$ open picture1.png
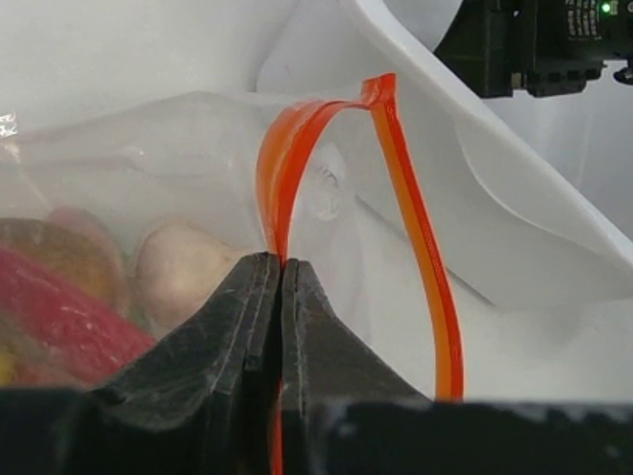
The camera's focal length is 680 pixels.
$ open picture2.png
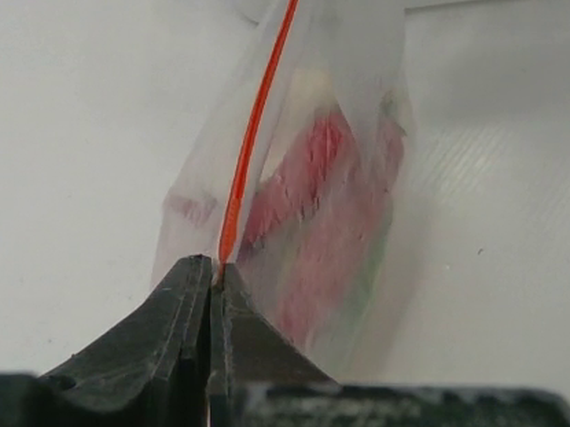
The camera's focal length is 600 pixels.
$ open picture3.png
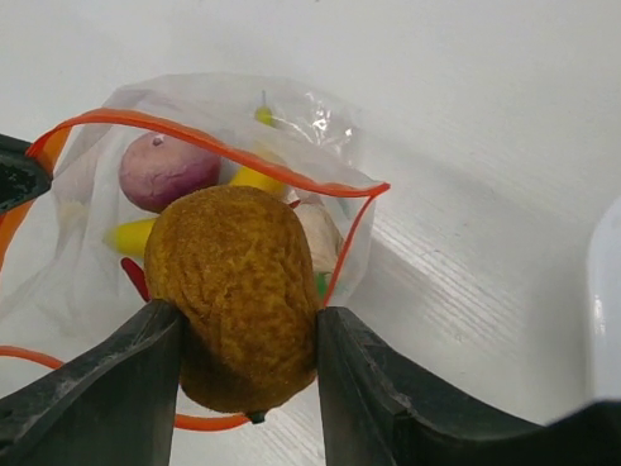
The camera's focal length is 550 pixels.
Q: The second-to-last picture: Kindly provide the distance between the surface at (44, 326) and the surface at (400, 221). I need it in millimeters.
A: 250
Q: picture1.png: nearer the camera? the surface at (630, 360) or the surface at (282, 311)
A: surface at (282, 311)
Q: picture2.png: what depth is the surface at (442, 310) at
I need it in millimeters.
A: 369
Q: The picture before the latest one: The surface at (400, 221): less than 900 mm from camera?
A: yes
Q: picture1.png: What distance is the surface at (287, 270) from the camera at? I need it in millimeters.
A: 135
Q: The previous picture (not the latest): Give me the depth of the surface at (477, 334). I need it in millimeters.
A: 361
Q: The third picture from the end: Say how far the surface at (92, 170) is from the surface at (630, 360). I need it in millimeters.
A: 474
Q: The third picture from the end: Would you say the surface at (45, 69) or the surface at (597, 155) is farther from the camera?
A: surface at (597, 155)
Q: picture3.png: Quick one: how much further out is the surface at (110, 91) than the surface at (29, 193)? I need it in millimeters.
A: 275
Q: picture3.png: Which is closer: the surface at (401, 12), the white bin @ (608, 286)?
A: white bin @ (608, 286)
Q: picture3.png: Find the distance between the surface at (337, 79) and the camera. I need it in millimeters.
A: 419
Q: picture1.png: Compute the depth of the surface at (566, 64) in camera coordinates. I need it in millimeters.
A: 393
